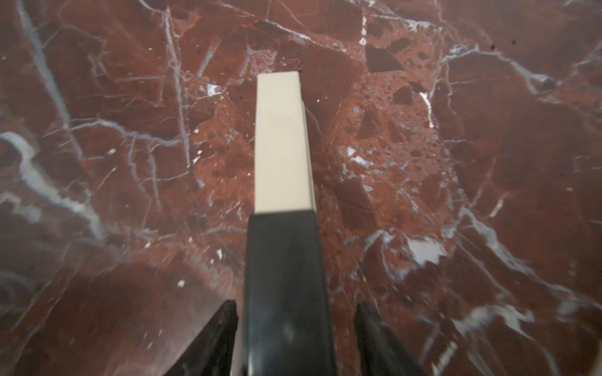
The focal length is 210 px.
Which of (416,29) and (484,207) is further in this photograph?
(416,29)

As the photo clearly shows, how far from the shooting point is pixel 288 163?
0.297 ft

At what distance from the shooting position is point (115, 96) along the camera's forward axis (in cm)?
15.7

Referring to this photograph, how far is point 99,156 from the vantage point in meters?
0.144

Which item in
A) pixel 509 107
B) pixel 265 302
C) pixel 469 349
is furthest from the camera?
pixel 509 107

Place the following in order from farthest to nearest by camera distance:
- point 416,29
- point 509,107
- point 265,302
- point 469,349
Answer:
1. point 416,29
2. point 509,107
3. point 469,349
4. point 265,302

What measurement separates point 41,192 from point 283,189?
6.66 inches

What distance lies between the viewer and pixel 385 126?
0.145 meters

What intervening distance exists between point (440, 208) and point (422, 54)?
0.365 feet

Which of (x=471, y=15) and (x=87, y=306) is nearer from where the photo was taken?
(x=87, y=306)

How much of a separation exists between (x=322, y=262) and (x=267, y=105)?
0.253 ft

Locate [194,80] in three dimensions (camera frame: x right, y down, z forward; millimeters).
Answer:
(-74, -77, 159)

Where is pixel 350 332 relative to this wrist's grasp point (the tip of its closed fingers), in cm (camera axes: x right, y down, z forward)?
(3.1, 2.1, 1.8)

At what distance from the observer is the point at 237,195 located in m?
0.134

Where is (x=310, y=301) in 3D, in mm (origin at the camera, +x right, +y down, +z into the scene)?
(5, 32, 64)

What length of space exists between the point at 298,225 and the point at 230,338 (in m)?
0.052

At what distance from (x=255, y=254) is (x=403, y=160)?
0.372 feet

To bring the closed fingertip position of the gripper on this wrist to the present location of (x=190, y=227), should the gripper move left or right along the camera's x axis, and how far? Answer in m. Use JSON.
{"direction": "left", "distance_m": 0.062}

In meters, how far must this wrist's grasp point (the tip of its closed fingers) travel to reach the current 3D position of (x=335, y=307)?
0.033

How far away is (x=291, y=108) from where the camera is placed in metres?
0.106

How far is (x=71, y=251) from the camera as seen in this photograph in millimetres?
128

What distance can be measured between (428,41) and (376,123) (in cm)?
8.3

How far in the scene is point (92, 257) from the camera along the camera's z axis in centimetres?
12.7

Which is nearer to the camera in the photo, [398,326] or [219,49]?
[398,326]

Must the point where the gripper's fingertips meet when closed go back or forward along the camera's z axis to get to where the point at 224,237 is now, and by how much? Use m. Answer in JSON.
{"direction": "forward", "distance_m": 0.034}

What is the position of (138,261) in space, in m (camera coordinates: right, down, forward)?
(-0.092, 0.040, 0.125)

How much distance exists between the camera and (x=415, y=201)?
0.131 meters
